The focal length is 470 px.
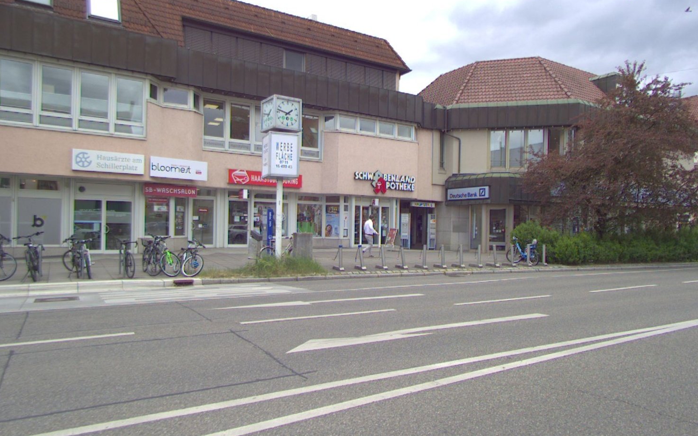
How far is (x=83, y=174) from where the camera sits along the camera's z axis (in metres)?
17.0

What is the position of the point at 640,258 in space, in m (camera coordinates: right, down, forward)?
(12.90, 1.75, 21.53)

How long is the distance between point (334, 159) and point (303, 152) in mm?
1656

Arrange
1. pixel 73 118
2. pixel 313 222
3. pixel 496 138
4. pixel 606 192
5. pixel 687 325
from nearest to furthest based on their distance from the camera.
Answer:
1. pixel 687 325
2. pixel 73 118
3. pixel 606 192
4. pixel 313 222
5. pixel 496 138

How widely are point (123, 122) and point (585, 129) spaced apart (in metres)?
20.5

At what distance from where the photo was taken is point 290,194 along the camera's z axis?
23.8 meters

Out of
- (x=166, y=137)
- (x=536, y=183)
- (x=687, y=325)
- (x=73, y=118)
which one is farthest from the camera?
(x=536, y=183)

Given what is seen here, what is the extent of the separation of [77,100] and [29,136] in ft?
6.95

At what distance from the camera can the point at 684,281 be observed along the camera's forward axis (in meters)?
13.0

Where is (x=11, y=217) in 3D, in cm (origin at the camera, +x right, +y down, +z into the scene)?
(-1251, -1, 1664)

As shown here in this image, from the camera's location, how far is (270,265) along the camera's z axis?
1396 cm

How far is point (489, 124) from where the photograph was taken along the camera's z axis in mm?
27885

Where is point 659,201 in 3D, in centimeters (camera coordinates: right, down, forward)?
(1459, -74, 2296)

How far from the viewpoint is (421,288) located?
1138 cm

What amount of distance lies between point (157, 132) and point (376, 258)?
10187mm

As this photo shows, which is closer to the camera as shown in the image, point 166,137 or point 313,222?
point 166,137

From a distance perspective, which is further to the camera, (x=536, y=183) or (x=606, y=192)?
(x=536, y=183)

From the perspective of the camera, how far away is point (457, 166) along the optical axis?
28149 mm

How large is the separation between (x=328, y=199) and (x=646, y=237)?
16925 millimetres

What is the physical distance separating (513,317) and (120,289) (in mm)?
8424

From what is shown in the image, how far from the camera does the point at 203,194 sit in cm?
2138

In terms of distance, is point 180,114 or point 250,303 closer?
point 250,303

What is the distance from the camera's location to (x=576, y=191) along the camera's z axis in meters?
20.6
